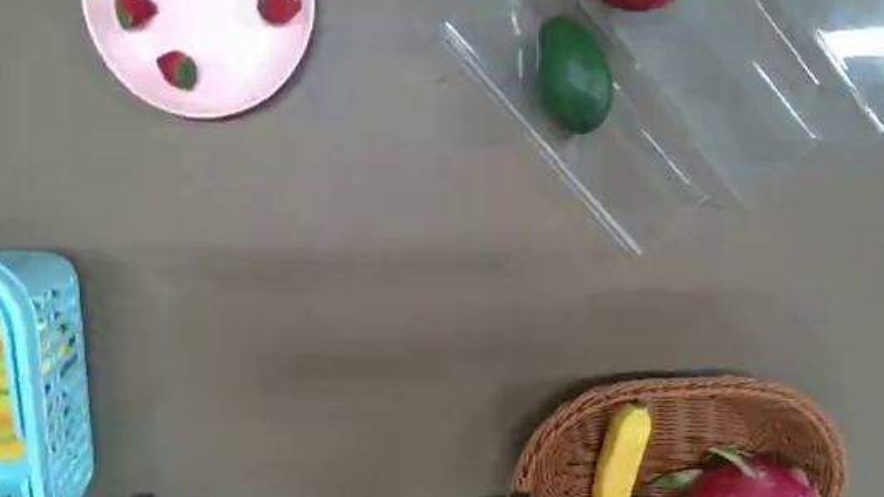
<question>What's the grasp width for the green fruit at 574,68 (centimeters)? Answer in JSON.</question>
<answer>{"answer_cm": 5.8}</answer>
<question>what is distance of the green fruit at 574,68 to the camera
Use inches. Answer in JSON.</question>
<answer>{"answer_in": 20.4}</answer>
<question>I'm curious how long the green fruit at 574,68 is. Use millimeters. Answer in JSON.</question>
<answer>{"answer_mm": 87}</answer>
